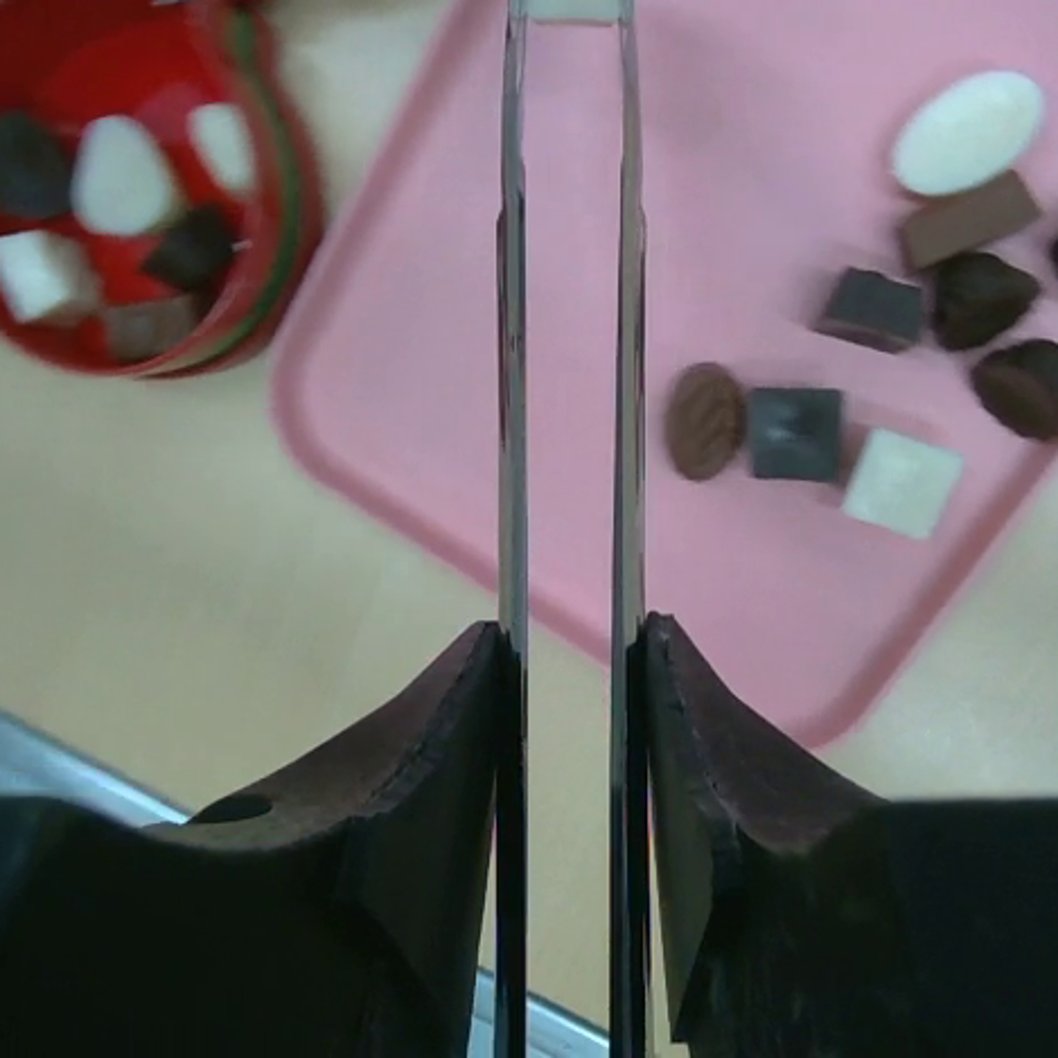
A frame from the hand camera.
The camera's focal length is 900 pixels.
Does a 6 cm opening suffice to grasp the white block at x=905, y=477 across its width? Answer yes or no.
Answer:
yes
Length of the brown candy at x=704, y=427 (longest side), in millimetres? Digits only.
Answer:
34
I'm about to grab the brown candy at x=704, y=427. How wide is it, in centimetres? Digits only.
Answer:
2.3
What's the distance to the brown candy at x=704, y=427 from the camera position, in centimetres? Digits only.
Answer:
26.1
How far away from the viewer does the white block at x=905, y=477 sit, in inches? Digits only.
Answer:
10.0
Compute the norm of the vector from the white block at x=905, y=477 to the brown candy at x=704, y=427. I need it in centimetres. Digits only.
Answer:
5.9
